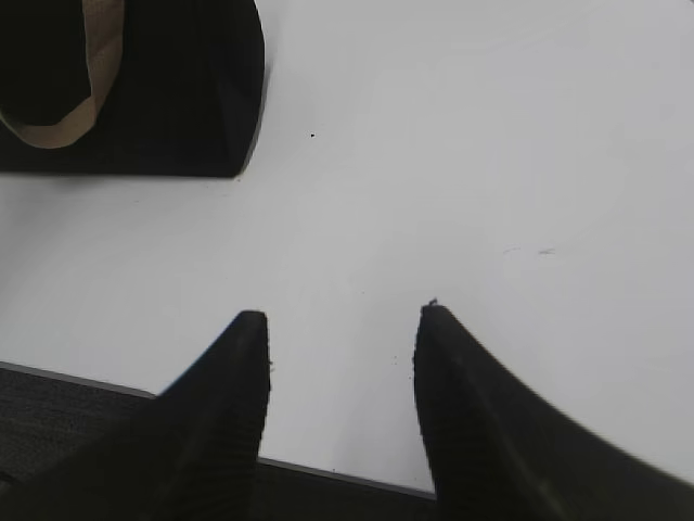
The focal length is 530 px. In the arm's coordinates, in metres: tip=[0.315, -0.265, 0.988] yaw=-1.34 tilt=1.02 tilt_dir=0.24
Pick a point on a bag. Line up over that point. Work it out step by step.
Bag: pixel (73, 54)
Going straight down, the gripper lands at: (339, 506)
Error right in the picture ≈ -0.184 m
Error up in the picture ≈ 0.271 m
Picture right, in the arm's axes = (cos(yaw), sin(yaw)) = (cos(-1.34), sin(-1.34)) = (0.229, -0.973)
Picture up, in the arm's axes = (-sin(yaw), cos(yaw)) = (0.973, 0.229)
Move = error right · picture right + error up · picture up = -0.184 · (0.229, -0.973) + 0.271 · (0.973, 0.229) = (0.222, 0.241) m
New position = tip + move = (0.315, -0.265) + (0.222, 0.241) = (0.537, -0.024) m
Length of the move = √(0.222² + 0.241²) = 0.328 m
Lined up before moving (within 0.02 m)? 0.328 ≥ 0.02, so no
